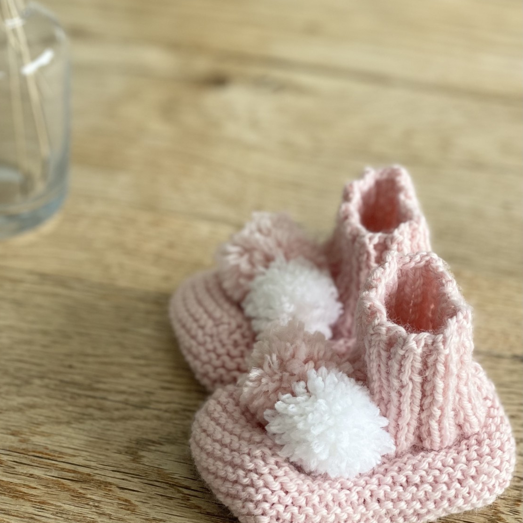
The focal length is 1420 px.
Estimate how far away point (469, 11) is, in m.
0.751
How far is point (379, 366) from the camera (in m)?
0.443
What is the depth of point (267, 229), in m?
0.518
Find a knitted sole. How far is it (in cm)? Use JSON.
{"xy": [344, 499], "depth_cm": 44.5}
